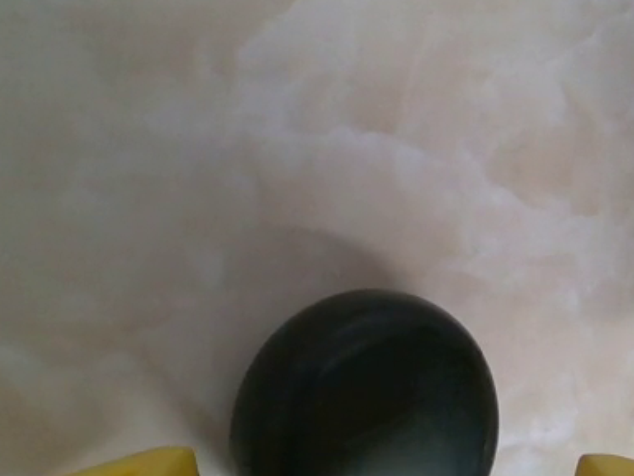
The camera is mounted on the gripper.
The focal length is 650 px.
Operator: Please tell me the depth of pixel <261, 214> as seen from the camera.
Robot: around 11.7 cm
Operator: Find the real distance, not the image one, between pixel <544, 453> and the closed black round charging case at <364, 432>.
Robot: around 6.3 cm
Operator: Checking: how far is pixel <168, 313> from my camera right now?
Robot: around 11.1 cm
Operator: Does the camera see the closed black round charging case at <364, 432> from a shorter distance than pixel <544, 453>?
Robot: yes
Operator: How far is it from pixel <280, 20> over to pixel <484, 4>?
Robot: around 4.8 cm
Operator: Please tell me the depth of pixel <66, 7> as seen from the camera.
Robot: around 10.5 cm
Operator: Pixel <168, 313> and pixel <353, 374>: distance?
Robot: around 3.3 cm
